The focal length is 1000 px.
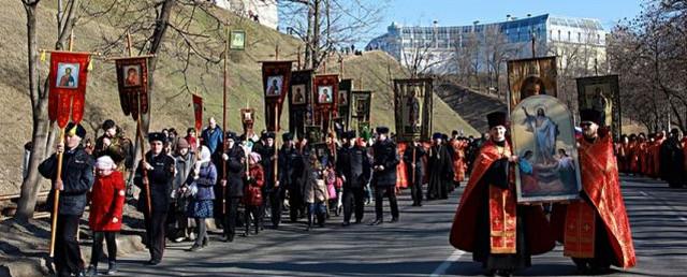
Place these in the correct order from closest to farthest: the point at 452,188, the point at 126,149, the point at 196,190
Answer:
the point at 196,190 → the point at 126,149 → the point at 452,188

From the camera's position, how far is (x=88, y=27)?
4869 cm

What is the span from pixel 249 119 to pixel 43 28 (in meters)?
23.6

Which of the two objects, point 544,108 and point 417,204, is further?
point 417,204

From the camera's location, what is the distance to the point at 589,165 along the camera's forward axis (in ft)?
37.9

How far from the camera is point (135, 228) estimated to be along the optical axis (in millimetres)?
16609

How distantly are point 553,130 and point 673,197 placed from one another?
56.7 ft

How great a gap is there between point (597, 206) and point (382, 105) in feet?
211

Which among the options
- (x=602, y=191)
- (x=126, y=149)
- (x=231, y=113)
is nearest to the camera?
(x=602, y=191)

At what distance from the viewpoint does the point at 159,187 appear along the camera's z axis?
44.2 ft

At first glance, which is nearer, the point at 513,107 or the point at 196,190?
the point at 513,107

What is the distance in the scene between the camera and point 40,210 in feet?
61.8

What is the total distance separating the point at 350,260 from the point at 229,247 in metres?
2.90

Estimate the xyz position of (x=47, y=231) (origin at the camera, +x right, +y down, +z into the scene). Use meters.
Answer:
(-4.46, 1.40, 15.09)

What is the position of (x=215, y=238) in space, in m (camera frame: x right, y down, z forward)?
(-2.18, 1.71, 17.03)

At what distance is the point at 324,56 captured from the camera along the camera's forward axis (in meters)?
29.9

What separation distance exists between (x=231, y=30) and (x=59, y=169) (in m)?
8.36

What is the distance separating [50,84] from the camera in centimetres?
1315

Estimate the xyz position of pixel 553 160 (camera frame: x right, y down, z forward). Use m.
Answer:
(2.42, 0.25, 11.55)

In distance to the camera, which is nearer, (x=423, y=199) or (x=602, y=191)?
(x=602, y=191)

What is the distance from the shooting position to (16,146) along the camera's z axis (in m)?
32.0

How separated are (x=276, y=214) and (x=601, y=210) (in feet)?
28.5

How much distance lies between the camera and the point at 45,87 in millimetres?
15945
